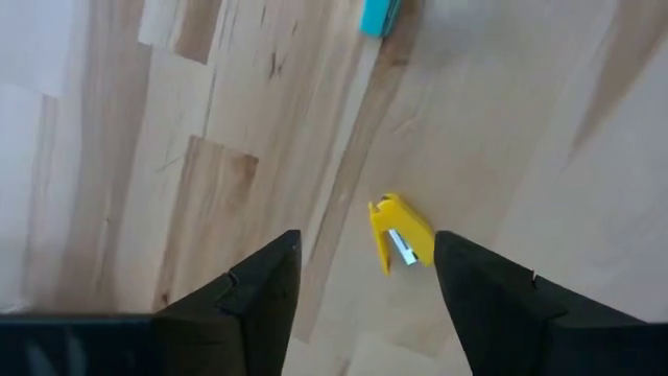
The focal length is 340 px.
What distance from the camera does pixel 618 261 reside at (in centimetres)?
18.2

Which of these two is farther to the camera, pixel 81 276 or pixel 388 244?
pixel 81 276

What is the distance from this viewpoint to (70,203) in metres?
0.214

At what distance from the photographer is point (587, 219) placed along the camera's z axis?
181 mm

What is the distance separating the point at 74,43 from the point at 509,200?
0.870 feet

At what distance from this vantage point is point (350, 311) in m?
0.205

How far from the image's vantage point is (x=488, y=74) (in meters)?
0.174

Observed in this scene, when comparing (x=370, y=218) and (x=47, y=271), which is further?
(x=47, y=271)

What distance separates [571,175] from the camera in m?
0.178

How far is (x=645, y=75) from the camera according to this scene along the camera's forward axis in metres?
0.166

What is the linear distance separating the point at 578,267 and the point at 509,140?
81 mm

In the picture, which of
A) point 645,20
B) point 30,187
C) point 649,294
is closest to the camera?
point 645,20

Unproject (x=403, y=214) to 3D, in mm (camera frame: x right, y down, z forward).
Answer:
(34, 12, 172)

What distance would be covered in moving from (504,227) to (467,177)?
0.116 feet

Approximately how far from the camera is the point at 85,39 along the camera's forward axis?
0.195 metres

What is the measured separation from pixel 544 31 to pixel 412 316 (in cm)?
16.9

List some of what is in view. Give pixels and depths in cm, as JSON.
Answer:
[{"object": "small yellow stapler", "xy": [400, 235], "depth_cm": 17.7}]

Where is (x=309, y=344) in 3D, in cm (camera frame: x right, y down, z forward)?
(-1.7, 9.6, 21.2)
